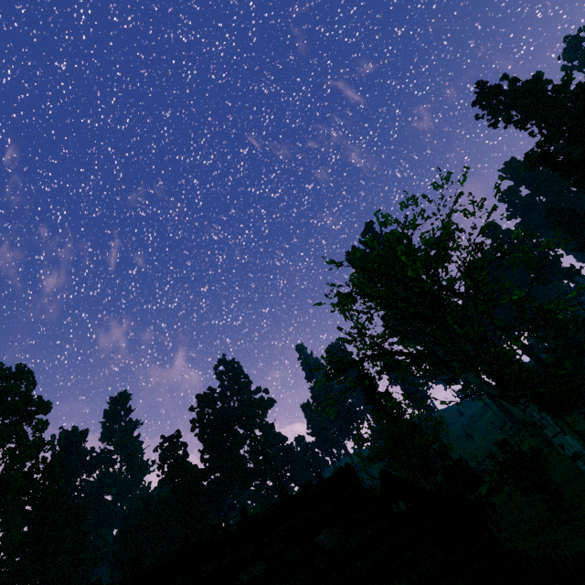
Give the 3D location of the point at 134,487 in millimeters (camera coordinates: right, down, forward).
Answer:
(-42788, 52958, 79375)

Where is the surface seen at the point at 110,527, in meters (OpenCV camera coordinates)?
(-46.95, 60.60, 75.31)

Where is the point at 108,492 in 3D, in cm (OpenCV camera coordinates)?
(-4971, 5390, 7894)

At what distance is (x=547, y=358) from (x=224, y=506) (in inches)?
3124

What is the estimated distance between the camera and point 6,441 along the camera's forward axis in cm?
4791

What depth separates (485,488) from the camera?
5247 centimetres

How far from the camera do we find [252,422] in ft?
238

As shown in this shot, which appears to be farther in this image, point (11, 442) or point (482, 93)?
point (482, 93)

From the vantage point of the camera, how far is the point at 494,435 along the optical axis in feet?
233

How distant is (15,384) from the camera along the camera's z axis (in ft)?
182

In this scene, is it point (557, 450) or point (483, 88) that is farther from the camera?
point (483, 88)

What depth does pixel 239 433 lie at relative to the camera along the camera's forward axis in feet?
242

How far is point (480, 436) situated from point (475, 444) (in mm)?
2820

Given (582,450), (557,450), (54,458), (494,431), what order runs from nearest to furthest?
(582,450)
(557,450)
(54,458)
(494,431)

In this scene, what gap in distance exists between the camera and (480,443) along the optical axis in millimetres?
75875

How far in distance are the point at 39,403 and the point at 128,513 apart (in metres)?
39.0

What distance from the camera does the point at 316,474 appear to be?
13766 millimetres

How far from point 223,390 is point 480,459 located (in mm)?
60887

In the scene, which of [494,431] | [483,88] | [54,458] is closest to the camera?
[54,458]

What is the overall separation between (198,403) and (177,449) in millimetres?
10463

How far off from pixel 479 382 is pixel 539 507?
99.8ft

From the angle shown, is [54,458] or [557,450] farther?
[54,458]

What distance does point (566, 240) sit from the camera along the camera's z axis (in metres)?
13.9
